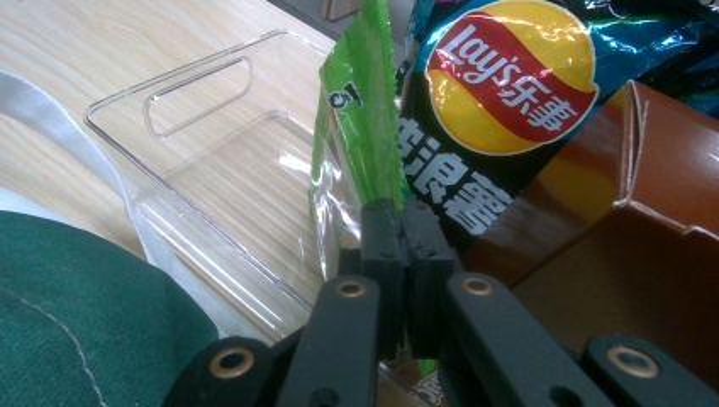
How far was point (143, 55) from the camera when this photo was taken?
0.334 metres

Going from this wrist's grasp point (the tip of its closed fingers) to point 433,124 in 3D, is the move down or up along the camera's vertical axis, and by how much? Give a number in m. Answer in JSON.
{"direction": "up", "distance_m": 0.039}

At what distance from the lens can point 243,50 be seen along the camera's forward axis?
254mm

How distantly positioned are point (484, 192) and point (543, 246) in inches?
2.98

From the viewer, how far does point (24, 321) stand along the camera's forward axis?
0.076 metres

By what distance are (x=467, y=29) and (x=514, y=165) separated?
0.055 metres

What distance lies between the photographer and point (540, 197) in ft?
0.331

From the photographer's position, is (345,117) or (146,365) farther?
(345,117)

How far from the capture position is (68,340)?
8.1 cm

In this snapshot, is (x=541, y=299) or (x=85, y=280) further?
(x=85, y=280)

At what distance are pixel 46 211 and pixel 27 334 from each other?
0.664ft

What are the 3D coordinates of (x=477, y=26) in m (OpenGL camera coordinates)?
(0.044, 0.066, -0.137)

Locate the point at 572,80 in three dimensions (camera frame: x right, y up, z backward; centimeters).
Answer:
(7.5, 4.4, -13.0)

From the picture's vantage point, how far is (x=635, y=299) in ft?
0.221

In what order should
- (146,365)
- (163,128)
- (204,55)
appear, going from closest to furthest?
(146,365) < (163,128) < (204,55)

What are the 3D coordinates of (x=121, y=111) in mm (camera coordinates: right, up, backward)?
(-133, 52, -204)

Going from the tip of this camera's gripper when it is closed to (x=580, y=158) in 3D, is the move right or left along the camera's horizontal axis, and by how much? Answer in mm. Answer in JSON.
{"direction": "right", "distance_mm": 44}

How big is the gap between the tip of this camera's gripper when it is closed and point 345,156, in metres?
0.056

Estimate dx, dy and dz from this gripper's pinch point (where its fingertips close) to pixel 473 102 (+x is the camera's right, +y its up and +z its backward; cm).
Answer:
(3.5, 4.6, -2.9)

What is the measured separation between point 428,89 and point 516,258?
3.63 inches

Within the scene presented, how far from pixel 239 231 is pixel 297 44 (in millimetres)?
145

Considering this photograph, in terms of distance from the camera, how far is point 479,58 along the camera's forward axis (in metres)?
0.138

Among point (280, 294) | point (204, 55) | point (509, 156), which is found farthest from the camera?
point (204, 55)

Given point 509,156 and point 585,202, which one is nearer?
point 585,202

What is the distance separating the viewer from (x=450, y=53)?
142 millimetres

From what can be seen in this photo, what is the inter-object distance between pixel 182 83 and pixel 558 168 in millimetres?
218

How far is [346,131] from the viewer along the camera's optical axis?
6.21 inches
